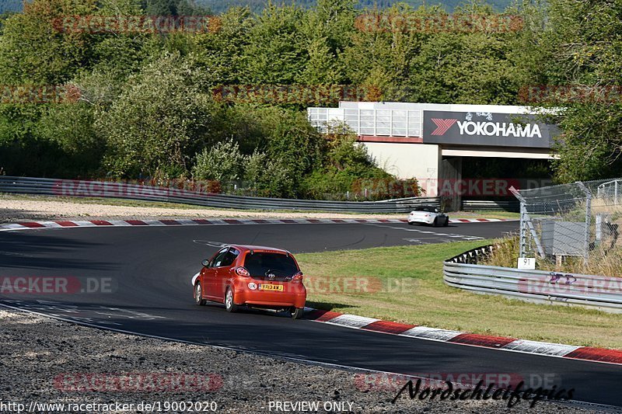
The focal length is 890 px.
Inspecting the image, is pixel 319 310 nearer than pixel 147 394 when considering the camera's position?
No

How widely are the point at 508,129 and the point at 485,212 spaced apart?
26.9 ft

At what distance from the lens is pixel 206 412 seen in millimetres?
8781

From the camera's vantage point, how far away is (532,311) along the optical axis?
2052 cm

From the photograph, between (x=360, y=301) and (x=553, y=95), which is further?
(x=553, y=95)

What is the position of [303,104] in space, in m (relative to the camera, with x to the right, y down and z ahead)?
(-0.66, -9.21, 79.75)

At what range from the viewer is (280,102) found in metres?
78.5

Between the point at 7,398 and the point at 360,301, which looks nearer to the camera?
the point at 7,398

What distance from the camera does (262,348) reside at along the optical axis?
1273cm

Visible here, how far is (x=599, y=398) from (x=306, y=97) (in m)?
70.9

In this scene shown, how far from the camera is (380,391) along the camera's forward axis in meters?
9.95

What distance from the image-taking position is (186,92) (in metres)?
55.9

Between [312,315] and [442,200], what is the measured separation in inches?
1625

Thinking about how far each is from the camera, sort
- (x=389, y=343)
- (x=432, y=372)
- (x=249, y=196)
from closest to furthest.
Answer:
(x=432, y=372) → (x=389, y=343) → (x=249, y=196)

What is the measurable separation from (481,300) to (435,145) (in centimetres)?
3550

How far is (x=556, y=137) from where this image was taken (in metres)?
36.7

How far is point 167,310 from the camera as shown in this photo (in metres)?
17.0

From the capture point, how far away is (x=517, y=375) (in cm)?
1145

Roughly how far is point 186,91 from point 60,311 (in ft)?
136

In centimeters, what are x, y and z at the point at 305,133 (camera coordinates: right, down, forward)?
(-34, -495, 6016)

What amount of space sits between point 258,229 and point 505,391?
2833 centimetres

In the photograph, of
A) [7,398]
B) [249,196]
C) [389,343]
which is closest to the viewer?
[7,398]

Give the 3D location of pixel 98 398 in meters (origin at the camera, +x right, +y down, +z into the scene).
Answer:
(-2.19, 1.97, 9.13)
